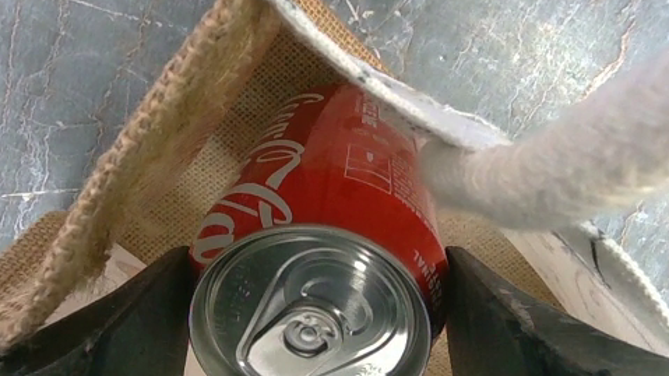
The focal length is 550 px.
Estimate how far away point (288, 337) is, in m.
0.122
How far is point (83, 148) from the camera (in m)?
0.223
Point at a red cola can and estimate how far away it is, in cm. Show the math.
Position in the image: (316, 306)
Edges: (192, 255), (444, 255)
Size in pixels = 444 - 192 = 252 px
Physical size ~ 5.9 cm
Depth = focal length * physical size / size in pixels = 550 * 5.9 / 252 = 12.9 cm
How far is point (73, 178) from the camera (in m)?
0.227
